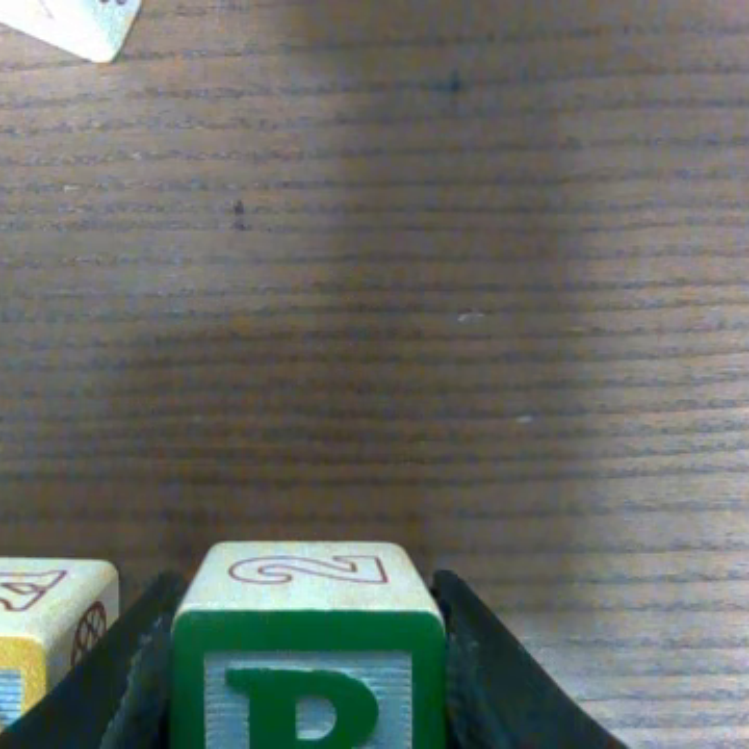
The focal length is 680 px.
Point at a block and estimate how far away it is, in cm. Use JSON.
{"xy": [306, 631], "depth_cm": 7.1}
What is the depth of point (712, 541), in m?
0.103
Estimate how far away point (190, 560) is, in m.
0.103
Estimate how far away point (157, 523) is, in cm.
10.3
